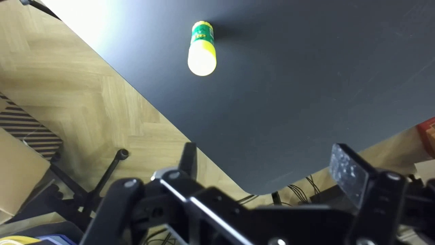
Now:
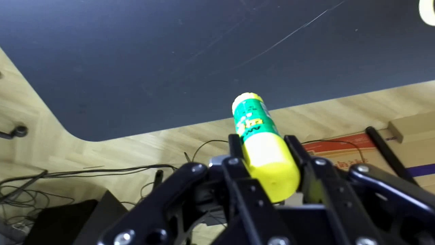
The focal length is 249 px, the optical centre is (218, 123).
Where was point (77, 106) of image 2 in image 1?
[253, 169]
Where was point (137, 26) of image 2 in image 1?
[302, 91]
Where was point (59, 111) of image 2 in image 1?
[239, 177]
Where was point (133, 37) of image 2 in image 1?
[299, 101]
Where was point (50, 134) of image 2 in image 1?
hidden
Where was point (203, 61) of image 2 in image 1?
[364, 96]
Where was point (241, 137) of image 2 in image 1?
moved
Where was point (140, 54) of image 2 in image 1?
[305, 111]
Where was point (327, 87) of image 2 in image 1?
out of view
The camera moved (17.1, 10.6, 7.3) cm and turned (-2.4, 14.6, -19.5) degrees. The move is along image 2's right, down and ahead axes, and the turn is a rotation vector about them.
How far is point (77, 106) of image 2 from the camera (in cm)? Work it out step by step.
Match in image 1: (253, 169)
Lens distortion: small
With the camera's turn undone = (253, 169) rotated by (2.4, -14.6, 19.5) degrees = (175, 157)
Shift in x = 175 − 77 = 98 px
Pixels from centre = 175 − 218 = -43 px
Depth = (focal length × move right − pixels from centre × move ahead) ÷ shift = (249 × 17.1 − (-43) × 7.3) ÷ 98 = (4257.9 − (-313.9)) ÷ 98 = 4571.8 ÷ 98 = 46.7 cm
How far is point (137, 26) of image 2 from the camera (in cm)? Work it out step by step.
Match in image 1: (302, 91)
Lens distortion: small
With the camera's turn undone = (302, 91) rotated by (2.4, -14.6, 19.5) degrees = (244, 101)
Shift in x = 244 − 137 = 107 px
Pixels from centre = 244 − 218 = 26 px
Depth = (focal length × move right − pixels from centre × move ahead) ÷ shift = (249 × 17.1 − 26 × 7.3) ÷ 107 = (4257.9 − 189.8) ÷ 107 = 4068.1 ÷ 107 = 38.0 cm
